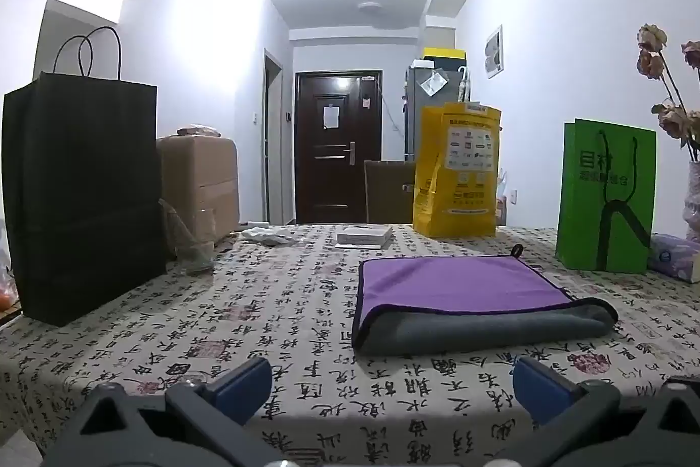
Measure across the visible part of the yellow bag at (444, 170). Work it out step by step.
Real size ≈ 19.5 cm
Opposite edges: (416, 169), (496, 172)
Size in pixels = √((496 - 416)² + (172 - 169)²) = 80 px
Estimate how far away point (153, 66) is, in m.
2.499
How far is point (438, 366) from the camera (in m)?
0.334
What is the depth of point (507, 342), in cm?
36.6
